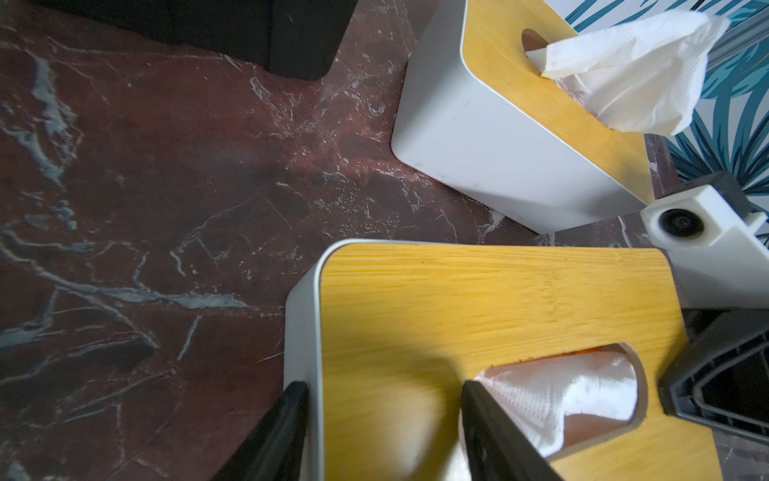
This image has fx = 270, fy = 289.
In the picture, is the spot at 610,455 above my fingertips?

nope

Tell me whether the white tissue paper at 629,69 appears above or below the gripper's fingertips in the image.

above

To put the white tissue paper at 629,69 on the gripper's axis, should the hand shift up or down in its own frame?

up

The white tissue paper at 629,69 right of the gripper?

yep

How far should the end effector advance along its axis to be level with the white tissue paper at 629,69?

14.3 cm

